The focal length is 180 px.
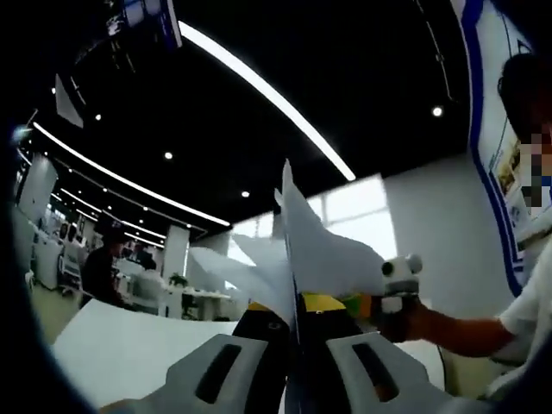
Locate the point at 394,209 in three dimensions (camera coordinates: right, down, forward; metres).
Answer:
(1.523, 0.019, 2.406)

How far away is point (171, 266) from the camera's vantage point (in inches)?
176.35

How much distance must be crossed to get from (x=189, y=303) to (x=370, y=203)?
4068 millimetres

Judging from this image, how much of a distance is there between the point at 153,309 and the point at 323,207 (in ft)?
10.40

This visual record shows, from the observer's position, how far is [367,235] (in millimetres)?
2554

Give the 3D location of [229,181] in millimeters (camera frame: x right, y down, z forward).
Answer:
(-1299, -548, 3614)

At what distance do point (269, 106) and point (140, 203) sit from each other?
4.55 metres

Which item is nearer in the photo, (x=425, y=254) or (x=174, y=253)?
(x=425, y=254)

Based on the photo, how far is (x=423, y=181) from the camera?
2.19 m

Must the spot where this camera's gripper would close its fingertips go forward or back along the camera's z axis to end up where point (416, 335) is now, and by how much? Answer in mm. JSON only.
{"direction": "forward", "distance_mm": 48}

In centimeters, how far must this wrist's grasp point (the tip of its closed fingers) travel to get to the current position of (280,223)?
370.1

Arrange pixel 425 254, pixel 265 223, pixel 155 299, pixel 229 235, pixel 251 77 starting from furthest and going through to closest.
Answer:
pixel 229 235 > pixel 265 223 > pixel 425 254 > pixel 155 299 > pixel 251 77

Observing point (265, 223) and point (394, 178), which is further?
point (265, 223)

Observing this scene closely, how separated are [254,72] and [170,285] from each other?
3.81m

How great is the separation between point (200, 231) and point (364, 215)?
5621 millimetres

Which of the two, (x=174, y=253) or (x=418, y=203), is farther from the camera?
(x=174, y=253)

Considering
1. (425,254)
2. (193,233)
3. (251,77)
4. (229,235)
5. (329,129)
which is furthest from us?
(193,233)

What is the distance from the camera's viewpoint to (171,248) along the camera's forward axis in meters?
4.66

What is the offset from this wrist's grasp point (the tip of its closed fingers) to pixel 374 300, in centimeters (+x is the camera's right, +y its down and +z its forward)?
(10.4, 6.4, 6.2)

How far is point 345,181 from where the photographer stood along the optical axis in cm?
316.8

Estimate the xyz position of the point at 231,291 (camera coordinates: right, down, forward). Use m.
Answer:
(-1.504, 2.085, 3.995)

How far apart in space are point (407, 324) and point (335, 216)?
9.563ft

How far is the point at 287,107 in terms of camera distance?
156.9 cm

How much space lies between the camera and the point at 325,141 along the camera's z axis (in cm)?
197.6

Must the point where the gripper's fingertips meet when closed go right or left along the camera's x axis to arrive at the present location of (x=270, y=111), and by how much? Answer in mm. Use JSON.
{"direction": "left", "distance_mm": 287}

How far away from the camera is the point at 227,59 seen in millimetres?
1074

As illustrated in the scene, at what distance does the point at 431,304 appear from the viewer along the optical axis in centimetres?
153.8
